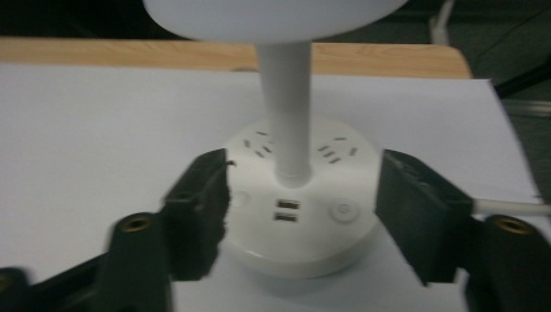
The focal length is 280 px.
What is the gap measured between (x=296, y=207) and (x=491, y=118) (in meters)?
0.194

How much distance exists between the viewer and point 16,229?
0.693 feet

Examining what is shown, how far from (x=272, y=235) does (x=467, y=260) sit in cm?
10.4

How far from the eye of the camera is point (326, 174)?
18.1cm

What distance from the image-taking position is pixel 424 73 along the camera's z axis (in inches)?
12.49

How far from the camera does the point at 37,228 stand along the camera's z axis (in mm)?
211

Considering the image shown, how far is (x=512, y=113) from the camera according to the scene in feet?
3.846

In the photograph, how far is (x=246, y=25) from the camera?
6.7cm

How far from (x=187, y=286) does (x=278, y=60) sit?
0.474ft

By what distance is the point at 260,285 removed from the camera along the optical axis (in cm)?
17.0

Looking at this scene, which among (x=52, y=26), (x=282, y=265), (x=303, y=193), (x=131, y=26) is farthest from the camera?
(x=131, y=26)

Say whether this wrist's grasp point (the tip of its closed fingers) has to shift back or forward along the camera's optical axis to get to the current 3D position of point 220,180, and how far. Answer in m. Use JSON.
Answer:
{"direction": "back", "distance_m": 0.025}

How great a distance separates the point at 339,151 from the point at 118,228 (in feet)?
0.499

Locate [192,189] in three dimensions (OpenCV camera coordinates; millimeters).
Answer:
(-22, 9, 75)

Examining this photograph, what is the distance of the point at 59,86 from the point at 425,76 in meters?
0.423

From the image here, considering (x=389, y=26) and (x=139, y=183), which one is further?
(x=389, y=26)

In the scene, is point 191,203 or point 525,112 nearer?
point 191,203

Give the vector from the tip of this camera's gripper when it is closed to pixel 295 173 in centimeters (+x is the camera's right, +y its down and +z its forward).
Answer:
(0.4, 0.4, 5.8)

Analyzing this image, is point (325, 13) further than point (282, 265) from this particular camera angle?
No

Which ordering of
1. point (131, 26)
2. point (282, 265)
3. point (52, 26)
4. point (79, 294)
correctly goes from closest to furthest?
point (79, 294)
point (282, 265)
point (52, 26)
point (131, 26)

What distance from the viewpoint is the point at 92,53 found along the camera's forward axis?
0.413 m

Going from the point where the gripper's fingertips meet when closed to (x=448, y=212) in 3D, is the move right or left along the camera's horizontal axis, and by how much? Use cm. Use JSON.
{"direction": "right", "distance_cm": 3.2}

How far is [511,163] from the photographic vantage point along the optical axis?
0.208 m

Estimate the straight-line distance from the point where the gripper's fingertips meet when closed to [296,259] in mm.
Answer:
61

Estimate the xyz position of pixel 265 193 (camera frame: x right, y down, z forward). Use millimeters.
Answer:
(-6, 23, 176)

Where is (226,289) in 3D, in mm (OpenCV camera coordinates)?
(-29, 81, 170)

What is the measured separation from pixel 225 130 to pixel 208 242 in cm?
18.8
